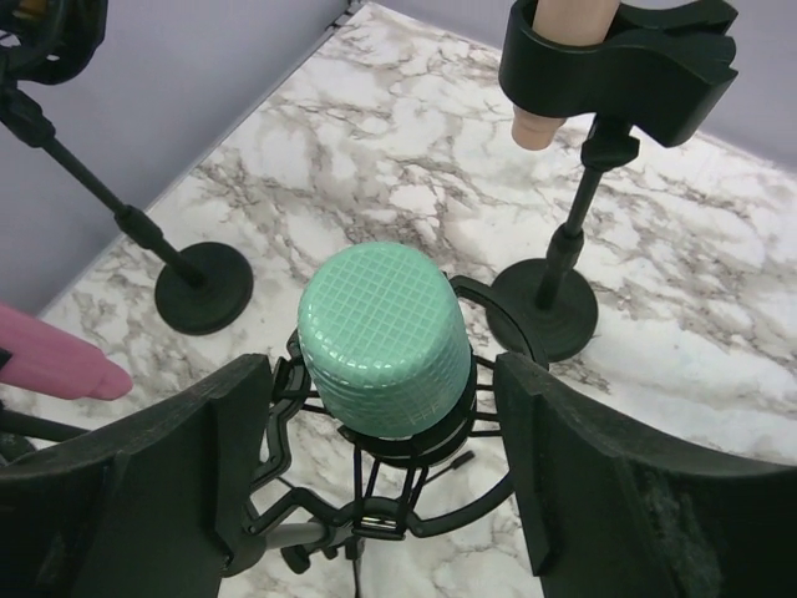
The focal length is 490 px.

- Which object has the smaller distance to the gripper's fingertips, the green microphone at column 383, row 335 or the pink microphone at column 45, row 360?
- the green microphone
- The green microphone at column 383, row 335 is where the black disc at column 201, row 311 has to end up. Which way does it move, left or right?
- right
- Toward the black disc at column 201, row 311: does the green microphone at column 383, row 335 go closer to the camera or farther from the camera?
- farther
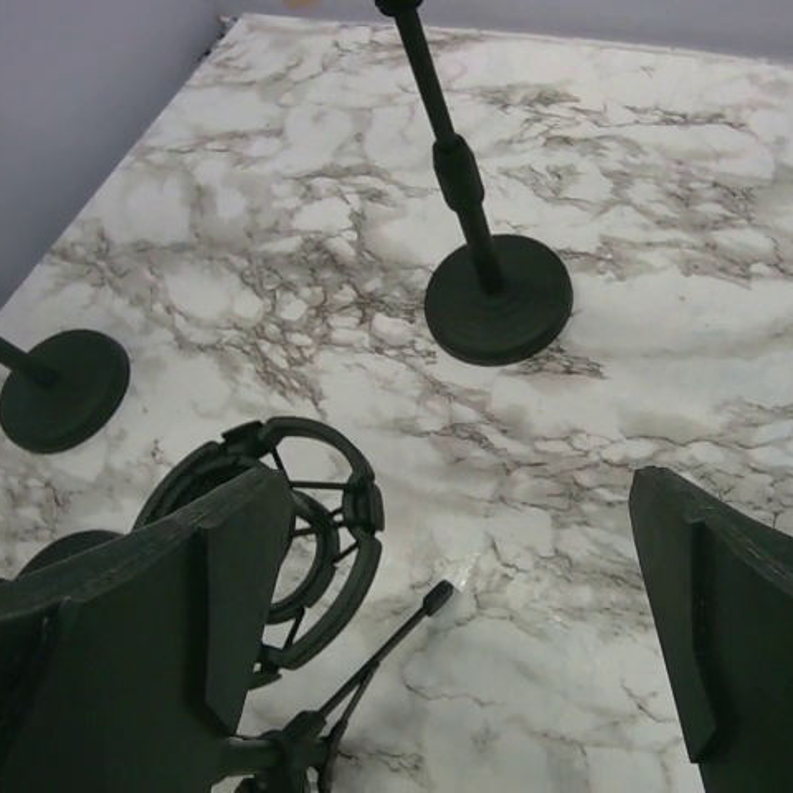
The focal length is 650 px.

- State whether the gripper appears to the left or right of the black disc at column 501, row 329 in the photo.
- left
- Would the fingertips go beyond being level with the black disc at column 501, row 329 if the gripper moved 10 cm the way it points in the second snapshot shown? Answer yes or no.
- no
